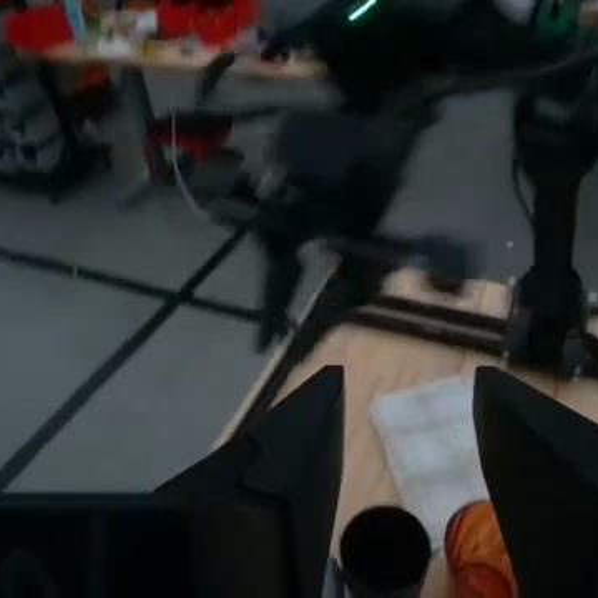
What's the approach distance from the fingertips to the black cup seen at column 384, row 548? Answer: Approx. 288 millimeters.
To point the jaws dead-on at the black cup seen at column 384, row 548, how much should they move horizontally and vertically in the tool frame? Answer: Right 1 millimeter, down 322 millimeters.
